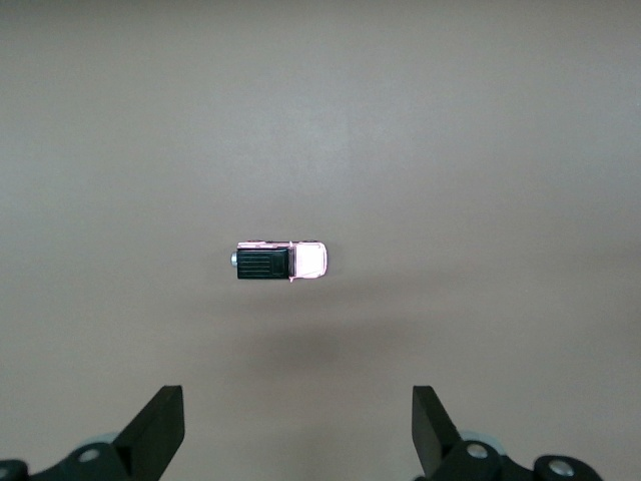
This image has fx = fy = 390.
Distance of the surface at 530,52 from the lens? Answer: 21.1 inches
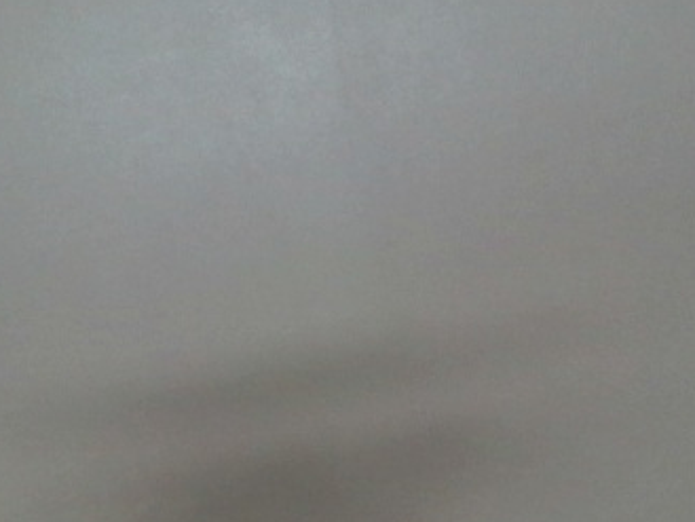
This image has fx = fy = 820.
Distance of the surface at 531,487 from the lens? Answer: 24.4 inches
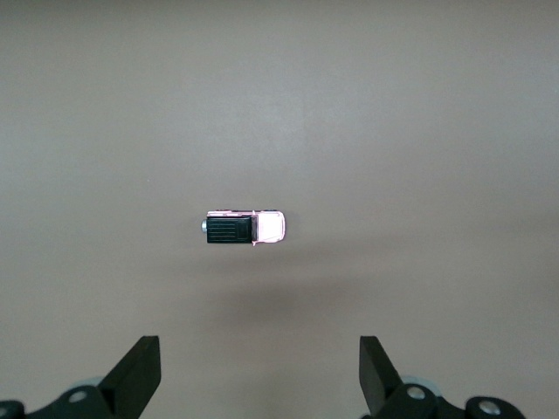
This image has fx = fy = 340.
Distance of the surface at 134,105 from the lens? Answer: 21.5 inches
